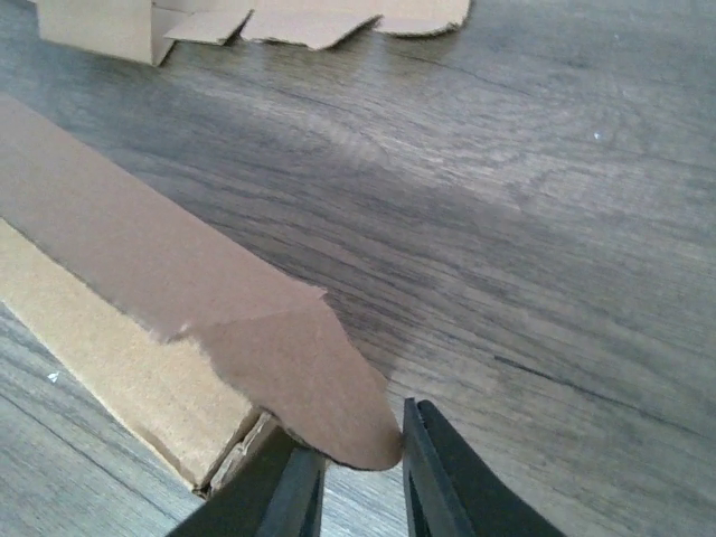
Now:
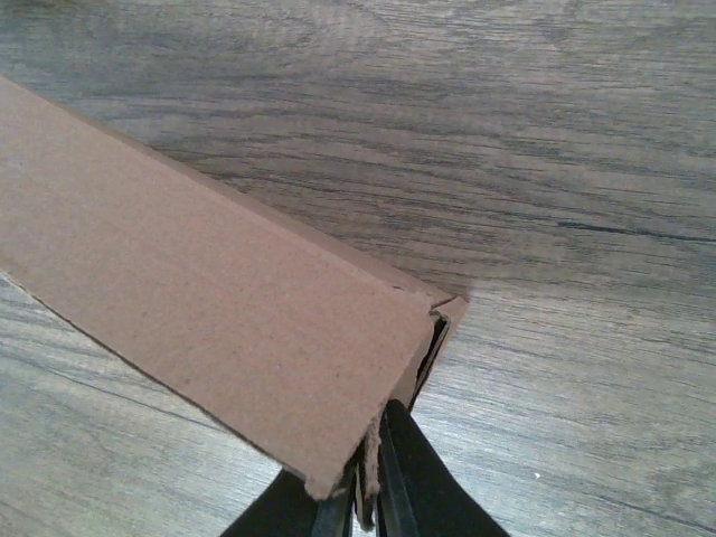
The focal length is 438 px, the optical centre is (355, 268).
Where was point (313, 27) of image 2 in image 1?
[328, 143]
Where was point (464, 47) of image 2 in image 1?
[445, 189]
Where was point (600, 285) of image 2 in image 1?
[522, 425]
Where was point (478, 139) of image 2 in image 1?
[440, 265]
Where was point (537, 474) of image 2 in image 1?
out of view
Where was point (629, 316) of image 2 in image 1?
[544, 462]
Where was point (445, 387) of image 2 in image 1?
[356, 493]
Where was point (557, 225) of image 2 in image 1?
[493, 358]
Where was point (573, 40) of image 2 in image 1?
[533, 206]
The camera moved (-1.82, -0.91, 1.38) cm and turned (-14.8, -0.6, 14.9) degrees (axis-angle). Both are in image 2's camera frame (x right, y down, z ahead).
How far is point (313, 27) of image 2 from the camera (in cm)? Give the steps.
In image 1: (328, 143)
Lens distortion: small
Without the rotation = (328, 143) rotated by (14.8, 0.6, -14.9) degrees = (279, 22)
Shift in x = 279 - 313 = -34 px
Pixels from centre = 279 - 355 = -76 px
Depth = (focal length * move right - pixels from centre * move ahead) / shift = (438 * (-1.82) - (-76) * 1.38) / (-34) = (-797.16 - (-104.88)) / (-34) = -692.28 / (-34) = 20.4 cm
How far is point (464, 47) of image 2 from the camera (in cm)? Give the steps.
In image 1: (445, 189)
Lens distortion: small
Without the rotation = (445, 189) rotated by (14.8, 0.6, -14.9) degrees = (417, 40)
Shift in x = 417 - 464 = -47 px
Pixels from centre = 417 - 355 = 62 px
Depth = (focal length * move right - pixels from centre * move ahead) / shift = (438 * (-1.82) - 62 * 1.38) / (-47) = (-797.16 - 85.56) / (-47) = -882.72 / (-47) = 18.8 cm
